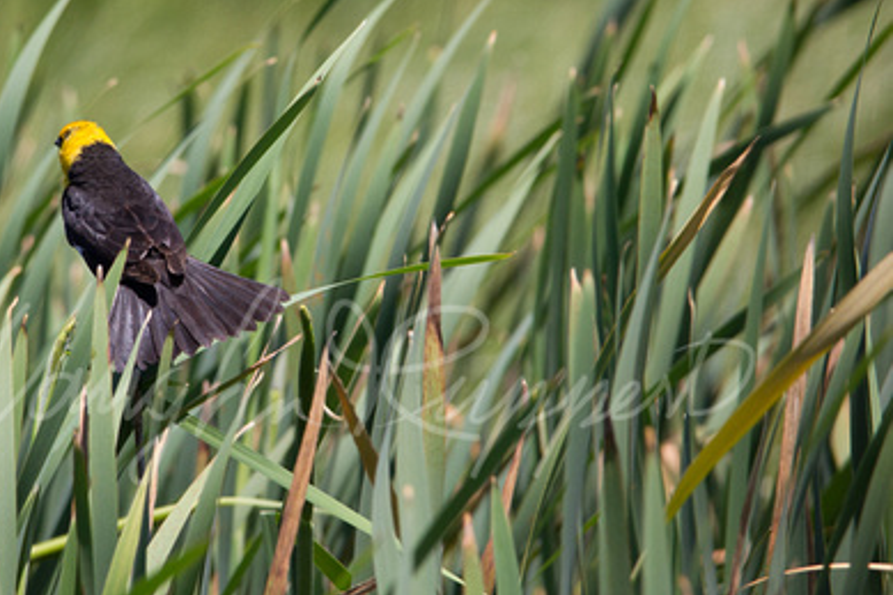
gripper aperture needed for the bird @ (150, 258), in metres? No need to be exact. Something like 0.09 metres.
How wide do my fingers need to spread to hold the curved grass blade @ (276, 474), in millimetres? About 14 millimetres, judging by the image.
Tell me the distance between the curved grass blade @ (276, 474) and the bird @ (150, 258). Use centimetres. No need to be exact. My estimate is 30 centimetres.
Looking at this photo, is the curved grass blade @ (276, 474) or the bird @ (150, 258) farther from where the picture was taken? The bird is deeper.
